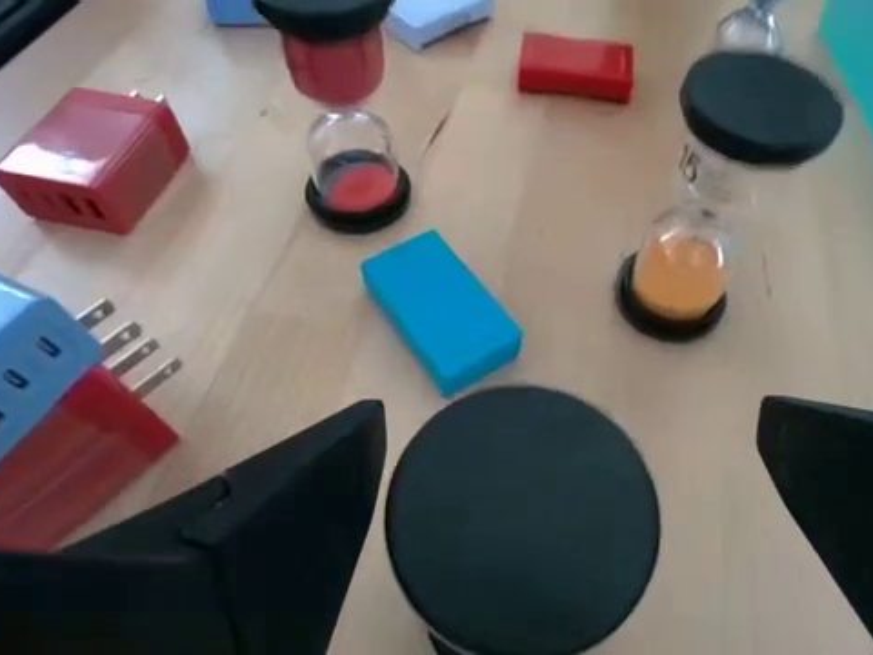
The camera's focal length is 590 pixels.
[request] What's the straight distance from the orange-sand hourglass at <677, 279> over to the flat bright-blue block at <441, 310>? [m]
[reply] The distance is about 0.091 m.
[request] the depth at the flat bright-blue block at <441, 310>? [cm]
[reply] Roughly 22.0 cm.
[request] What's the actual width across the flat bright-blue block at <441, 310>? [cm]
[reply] I'd say 3.7 cm.
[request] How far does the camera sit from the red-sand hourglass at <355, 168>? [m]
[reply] It's about 0.251 m away.
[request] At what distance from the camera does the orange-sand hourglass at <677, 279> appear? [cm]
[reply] Maybe 22.7 cm.
